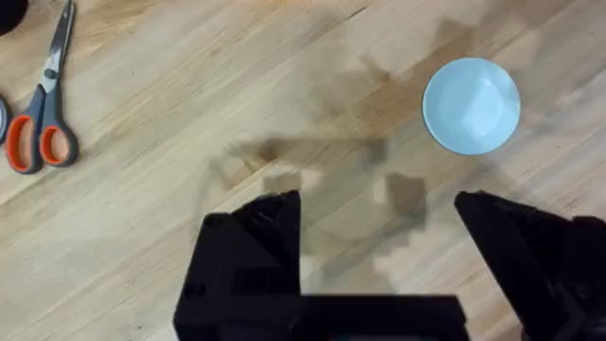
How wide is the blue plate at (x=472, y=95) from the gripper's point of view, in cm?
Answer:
11.5
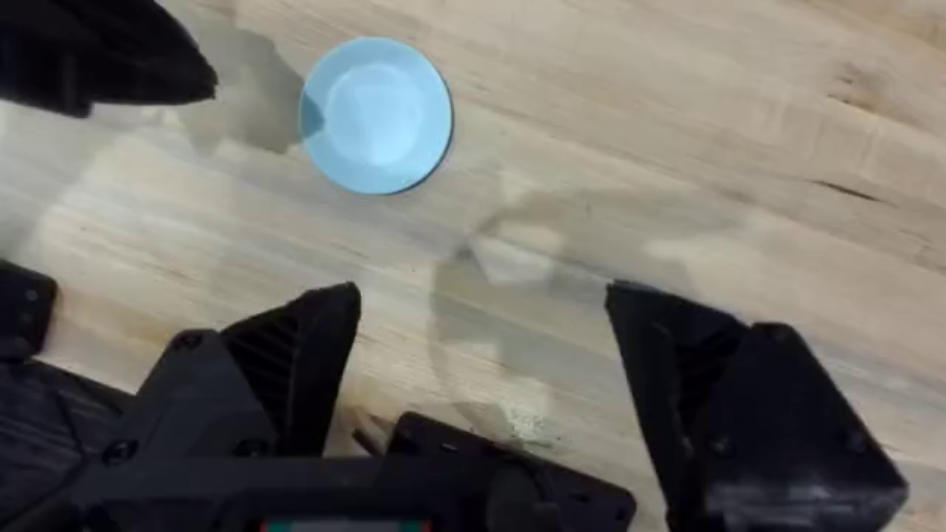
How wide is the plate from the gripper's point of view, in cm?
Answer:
11.4
